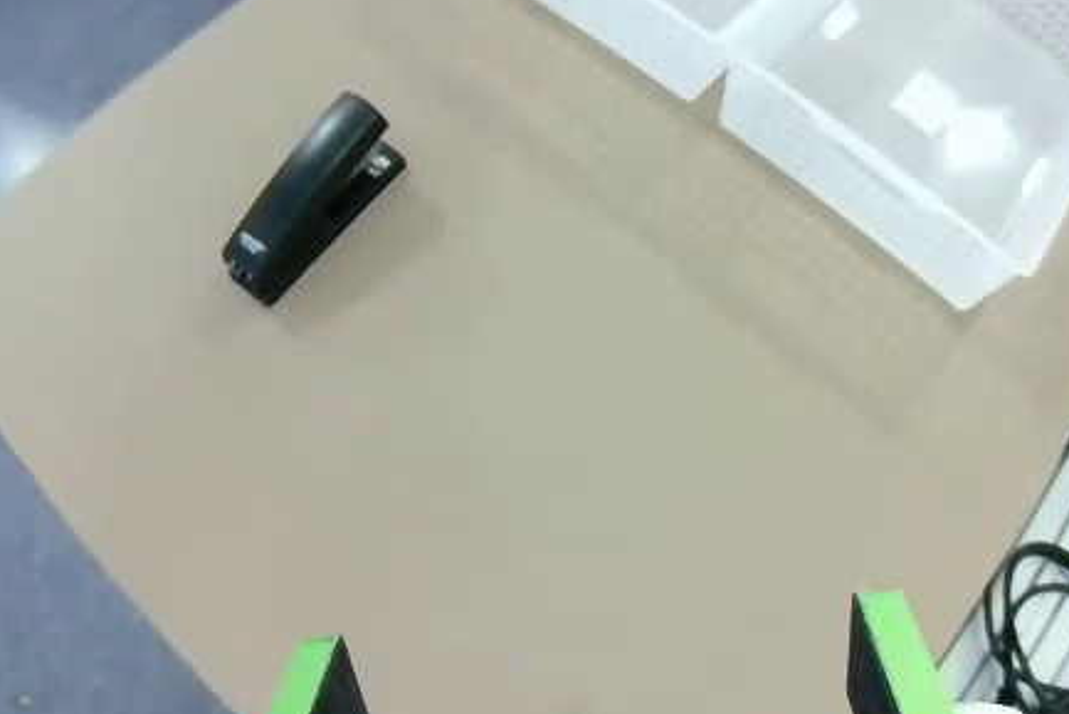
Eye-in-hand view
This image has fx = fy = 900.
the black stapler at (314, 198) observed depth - 46cm
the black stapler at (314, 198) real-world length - 12cm
